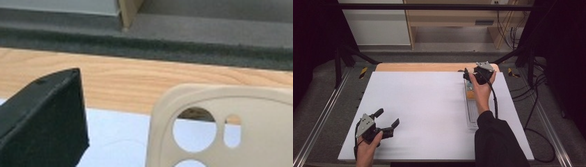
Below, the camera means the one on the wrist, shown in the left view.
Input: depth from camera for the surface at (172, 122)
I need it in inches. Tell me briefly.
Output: 6 inches.
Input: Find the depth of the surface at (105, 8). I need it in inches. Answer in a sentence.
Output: It's about 60 inches away.
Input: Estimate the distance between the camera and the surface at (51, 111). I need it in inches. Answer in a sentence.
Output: It's 3 inches away.
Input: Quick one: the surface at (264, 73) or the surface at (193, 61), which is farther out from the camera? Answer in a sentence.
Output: My answer is the surface at (193, 61).
